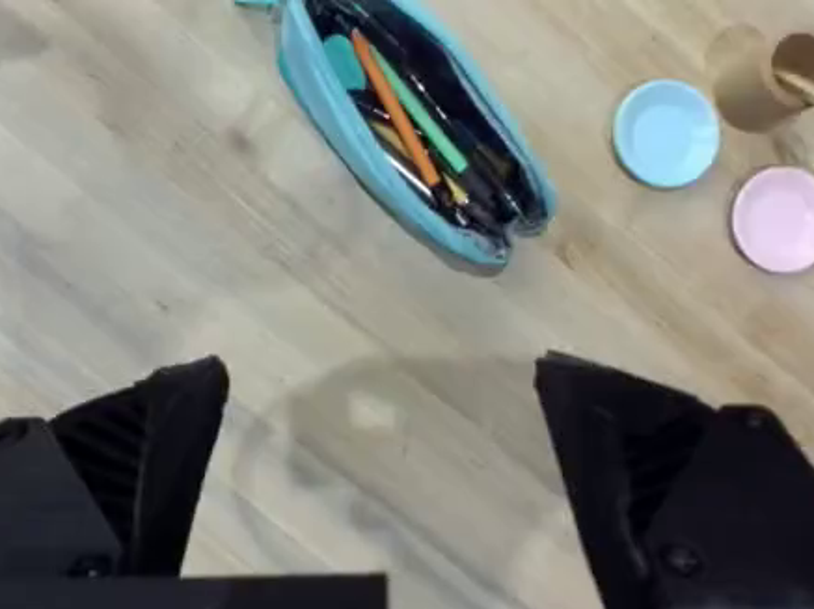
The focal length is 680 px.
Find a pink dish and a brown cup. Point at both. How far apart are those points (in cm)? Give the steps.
Pink dish: pixel (785, 213), depth ≈ 51.3 cm
Brown cup: pixel (755, 103), depth ≈ 48.3 cm
Gap in the image plane ≈ 8.3 cm
Depth gap = 51.3 - 48.3 = 3.0 cm
Distance = √(gap in the image plane² + depth gap²) = √(8.3² + 3.0²) = 8.8 cm
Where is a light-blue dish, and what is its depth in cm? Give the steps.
Pixel: (664, 121)
Opposite edges: (613, 134), (719, 134)
Apparent size = 719 - 613 = 106 px
True size ≈ 7.9 cm
Distance from the camera = focal length · true size / apparent size = 680 · 7.9 / 106 = 50.7 cm
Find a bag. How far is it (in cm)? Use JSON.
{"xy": [487, 202], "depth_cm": 47.1}
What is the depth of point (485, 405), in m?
0.505
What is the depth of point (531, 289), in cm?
50.8
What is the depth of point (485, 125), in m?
0.438
